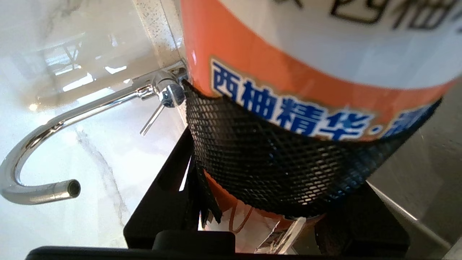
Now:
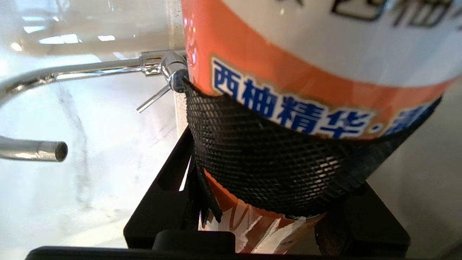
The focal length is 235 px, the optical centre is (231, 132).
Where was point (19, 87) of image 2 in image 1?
[36, 141]
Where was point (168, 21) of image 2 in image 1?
[151, 42]
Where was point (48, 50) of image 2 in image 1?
[56, 101]
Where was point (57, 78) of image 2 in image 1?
[65, 124]
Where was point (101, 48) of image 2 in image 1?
[99, 86]
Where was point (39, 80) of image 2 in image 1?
[50, 130]
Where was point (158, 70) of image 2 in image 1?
[150, 91]
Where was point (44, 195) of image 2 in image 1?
[91, 227]
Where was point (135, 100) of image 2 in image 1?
[144, 123]
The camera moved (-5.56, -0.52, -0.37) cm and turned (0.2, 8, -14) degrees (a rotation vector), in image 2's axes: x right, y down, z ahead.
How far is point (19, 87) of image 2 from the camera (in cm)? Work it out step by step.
In image 1: (36, 141)
Lens distortion: small
Without the rotation = (36, 141) rotated by (-0.2, -8, 14) degrees = (-23, 85)
Disparity in x = -23 - 19 = -42 px
Pixels from centre = -23 - 231 = -254 px
Depth = (focal length * move right - pixels from centre * move ahead) / disparity = (235 * (-5.56) - (-254) * (-0.37)) / (-42) = (-1306.6 - 93.98) / (-42) = -1400.58 / (-42) = 33.3 cm
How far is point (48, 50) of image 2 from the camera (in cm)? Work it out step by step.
In image 1: (56, 101)
Lens distortion: small
Without the rotation = (56, 101) rotated by (-0.2, -8, 14) degrees = (14, 47)
Disparity in x = 14 - 48 = -34 px
Pixels from centre = 14 - 231 = -217 px
Depth = (focal length * move right - pixels from centre * move ahead) / disparity = (235 * (-5.56) - (-217) * (-0.37)) / (-34) = (-1306.6 - 80.29) / (-34) = -1386.89 / (-34) = 40.8 cm
